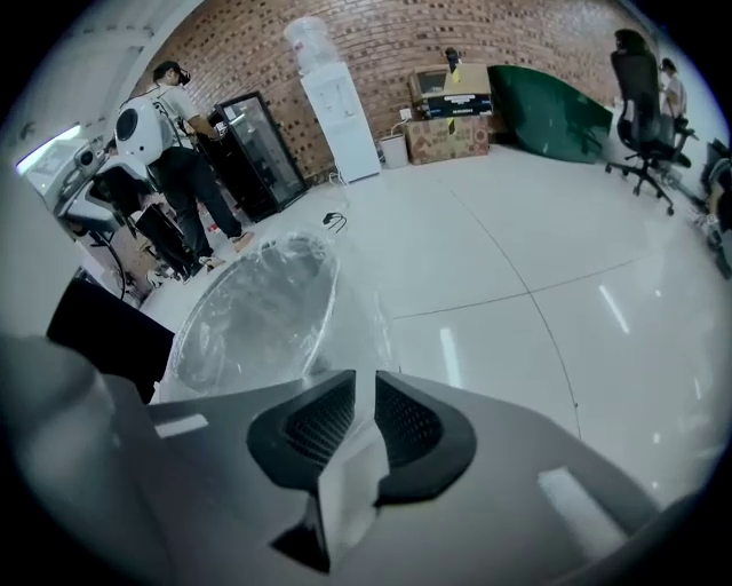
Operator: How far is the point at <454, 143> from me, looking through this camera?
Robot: Depth: 956 mm.
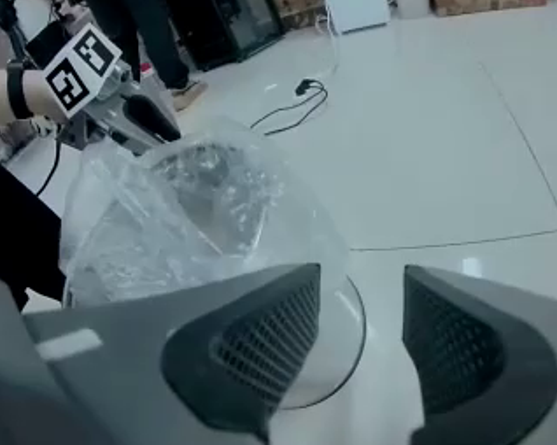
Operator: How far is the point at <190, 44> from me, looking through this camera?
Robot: Depth: 1557 mm.
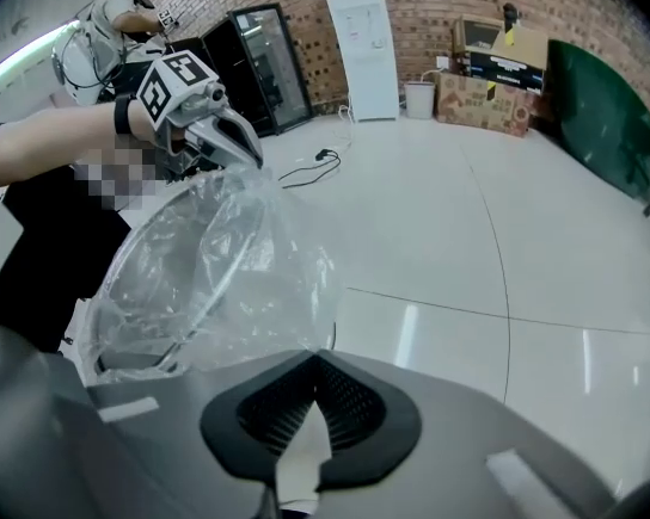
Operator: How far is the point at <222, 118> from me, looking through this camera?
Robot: Depth: 191 mm.
